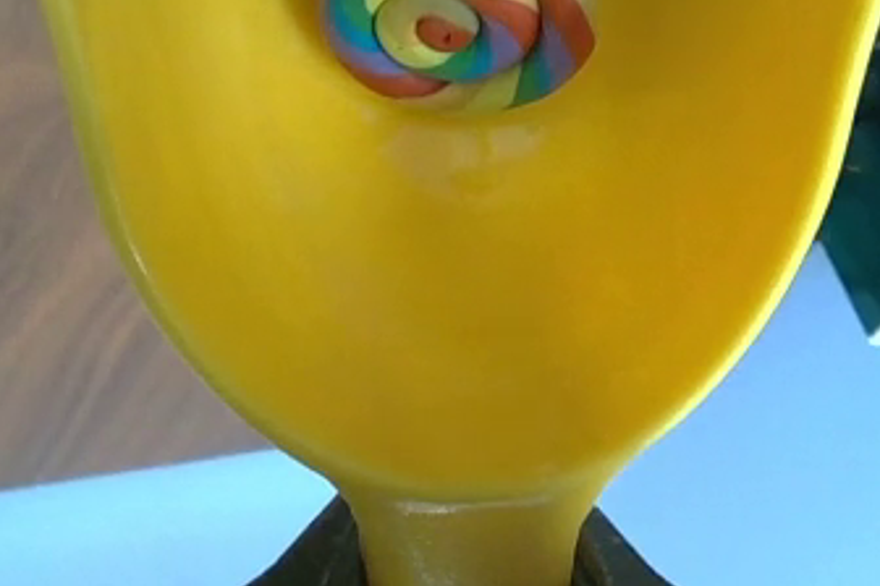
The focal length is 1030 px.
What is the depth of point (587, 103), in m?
0.097
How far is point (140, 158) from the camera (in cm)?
7.9
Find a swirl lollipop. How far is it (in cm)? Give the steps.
Location: (470, 19)
Opposite edges: (325, 20), (589, 3)
Span in pixels = sqrt((589 - 325)**2 + (20 - 3)**2) = 265 px
Actual span ~ 2.4 cm
Distance = focal length * actual span / span in pixels = 1030 * 2.4 / 265 = 9.3 cm
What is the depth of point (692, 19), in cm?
9.0
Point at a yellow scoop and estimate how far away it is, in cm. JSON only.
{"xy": [464, 312], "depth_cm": 9.6}
